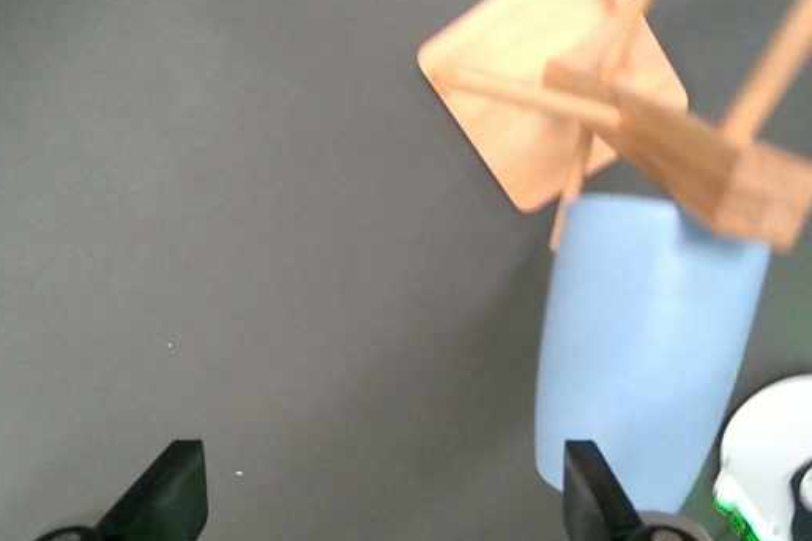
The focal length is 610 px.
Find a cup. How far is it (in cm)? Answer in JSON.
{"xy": [651, 306], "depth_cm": 22.7}
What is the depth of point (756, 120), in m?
0.23
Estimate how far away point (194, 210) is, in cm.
54.6
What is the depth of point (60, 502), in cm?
67.0
